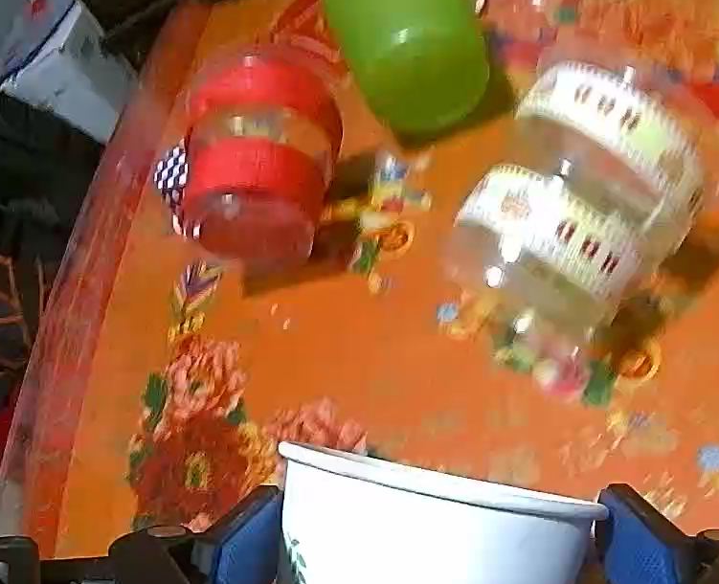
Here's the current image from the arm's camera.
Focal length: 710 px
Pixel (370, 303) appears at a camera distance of 26.9 centimeters.
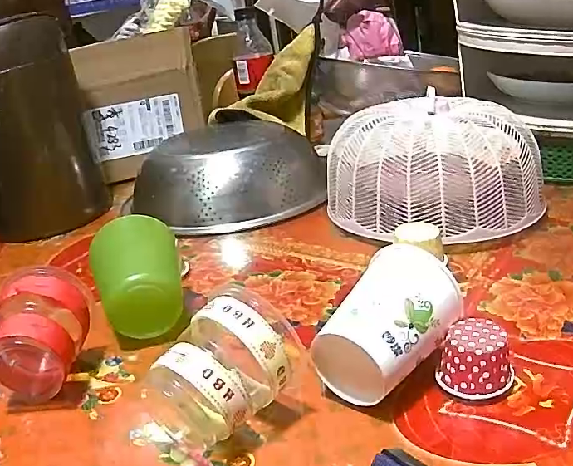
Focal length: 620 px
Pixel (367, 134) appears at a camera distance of 54.5 centimeters.
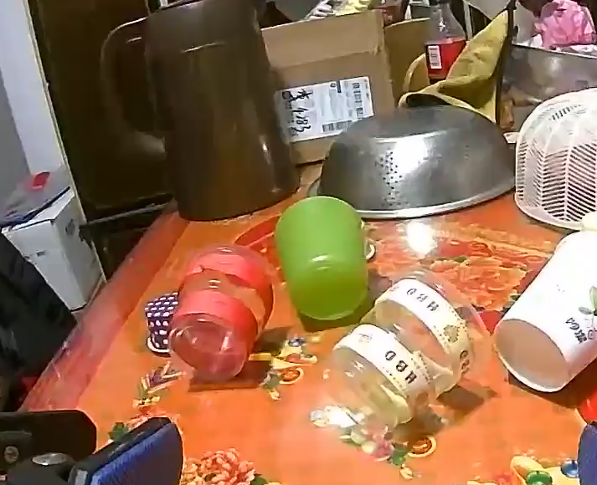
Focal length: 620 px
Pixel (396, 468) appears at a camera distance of 30.1 centimeters.
